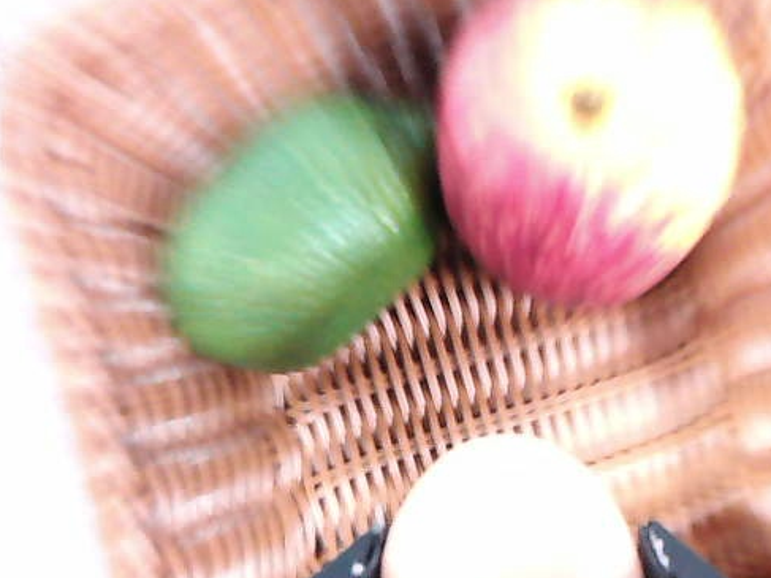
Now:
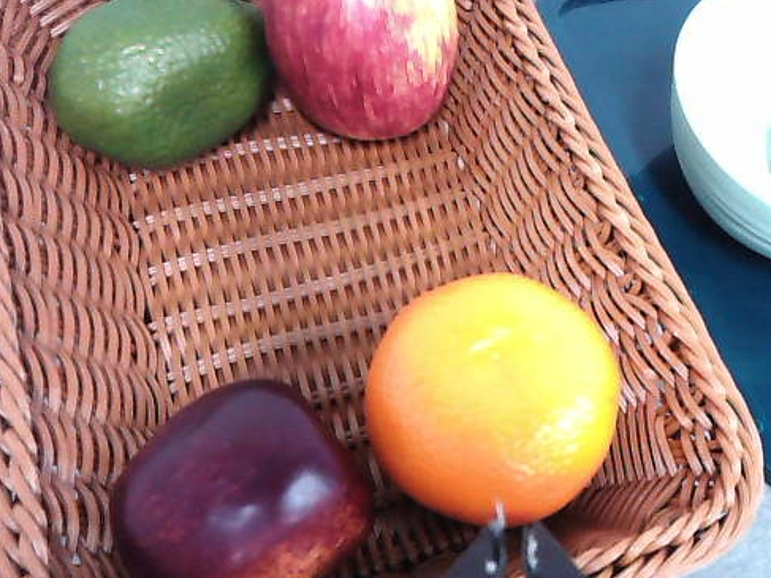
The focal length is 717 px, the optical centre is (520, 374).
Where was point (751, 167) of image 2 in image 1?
out of view
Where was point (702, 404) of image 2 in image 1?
out of view
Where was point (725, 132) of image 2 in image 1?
out of view
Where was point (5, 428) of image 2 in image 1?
out of view
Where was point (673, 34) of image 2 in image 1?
out of view
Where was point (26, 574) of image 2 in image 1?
out of view
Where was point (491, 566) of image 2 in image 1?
on the gripper
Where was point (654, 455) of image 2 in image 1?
out of view
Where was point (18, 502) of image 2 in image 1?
out of view
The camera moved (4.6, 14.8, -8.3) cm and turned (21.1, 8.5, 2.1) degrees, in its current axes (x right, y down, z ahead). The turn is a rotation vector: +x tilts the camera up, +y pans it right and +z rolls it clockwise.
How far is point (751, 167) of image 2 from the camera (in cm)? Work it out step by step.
Match in image 1: out of view, so can't triangulate
Depth ≈ 33.0 cm
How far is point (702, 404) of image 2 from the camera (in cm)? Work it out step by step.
Match in image 1: out of view, so can't triangulate
Depth ≈ 21.2 cm
